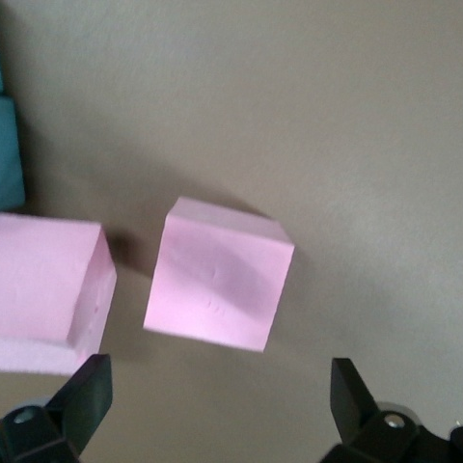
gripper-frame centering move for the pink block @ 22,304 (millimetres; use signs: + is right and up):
[-91, 31]
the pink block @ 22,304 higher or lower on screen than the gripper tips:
higher
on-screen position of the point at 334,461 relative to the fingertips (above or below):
below
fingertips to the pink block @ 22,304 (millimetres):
96
